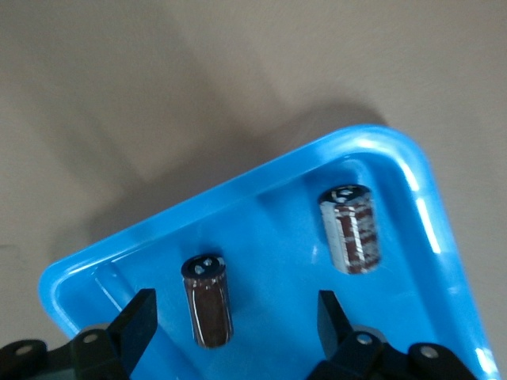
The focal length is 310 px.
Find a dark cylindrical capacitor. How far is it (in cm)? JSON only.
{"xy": [204, 280], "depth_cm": 19.1}
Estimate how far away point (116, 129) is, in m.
0.189
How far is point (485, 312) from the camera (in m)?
0.215
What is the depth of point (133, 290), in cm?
23.4
